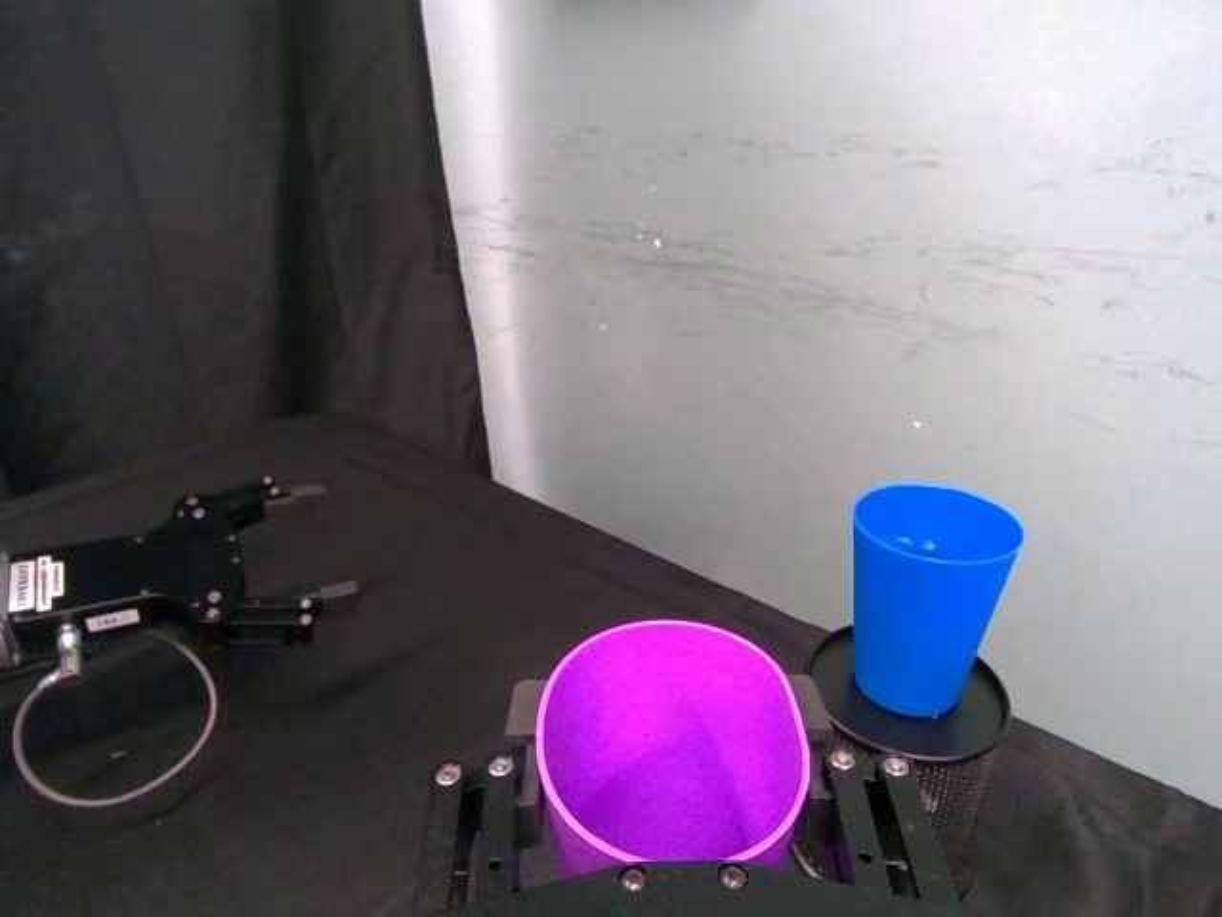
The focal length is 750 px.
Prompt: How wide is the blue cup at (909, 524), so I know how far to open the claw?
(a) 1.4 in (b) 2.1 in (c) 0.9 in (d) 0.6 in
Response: (b) 2.1 in

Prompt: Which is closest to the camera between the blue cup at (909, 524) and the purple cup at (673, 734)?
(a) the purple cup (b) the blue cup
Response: (a) the purple cup

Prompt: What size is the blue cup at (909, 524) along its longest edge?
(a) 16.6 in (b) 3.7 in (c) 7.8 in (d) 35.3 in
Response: (b) 3.7 in

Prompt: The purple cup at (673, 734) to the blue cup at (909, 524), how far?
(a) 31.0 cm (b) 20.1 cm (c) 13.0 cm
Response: (b) 20.1 cm

